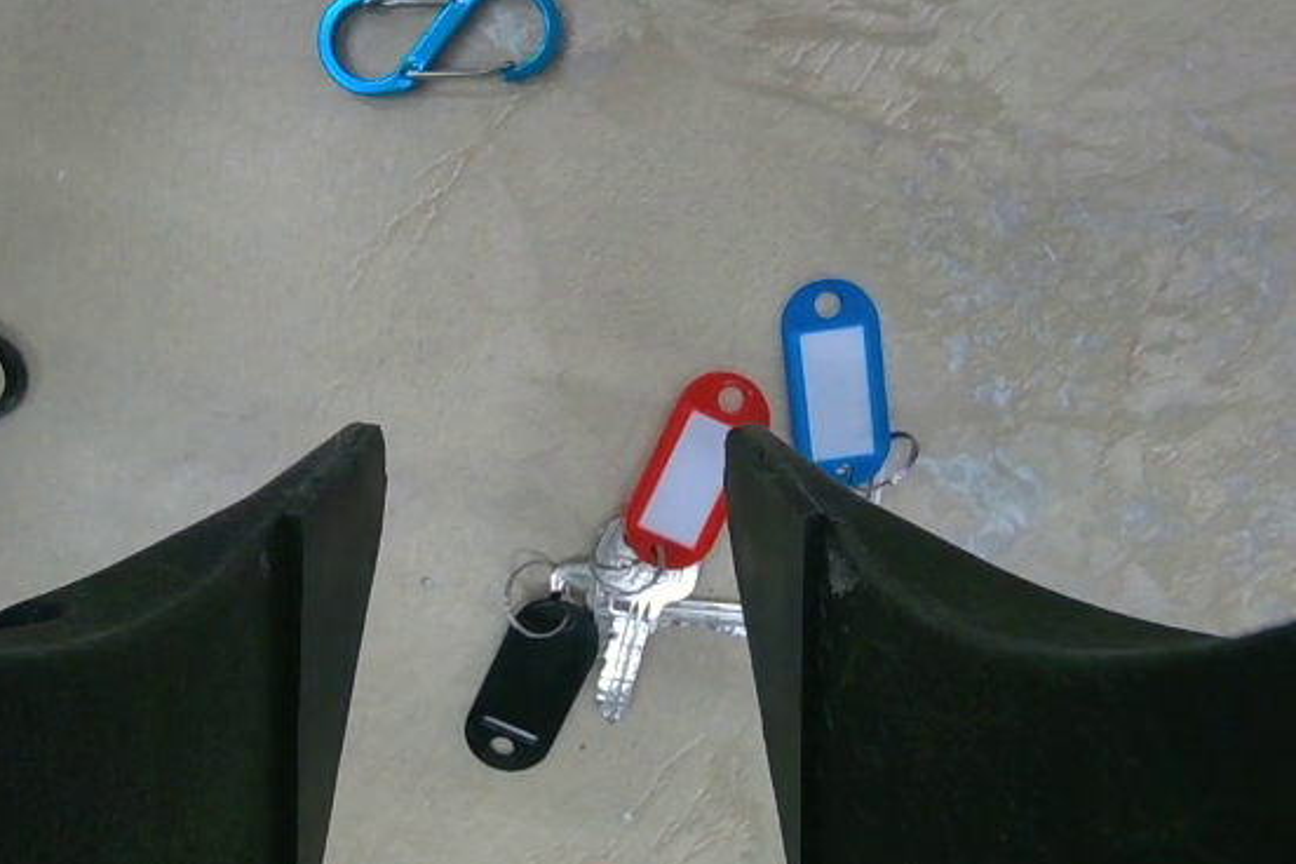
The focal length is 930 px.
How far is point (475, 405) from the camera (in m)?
0.215
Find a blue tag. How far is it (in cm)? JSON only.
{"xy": [834, 353], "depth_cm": 21.0}
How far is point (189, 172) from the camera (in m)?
0.206
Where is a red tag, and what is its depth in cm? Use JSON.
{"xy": [677, 510], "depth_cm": 21.4}
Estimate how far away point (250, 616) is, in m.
0.086
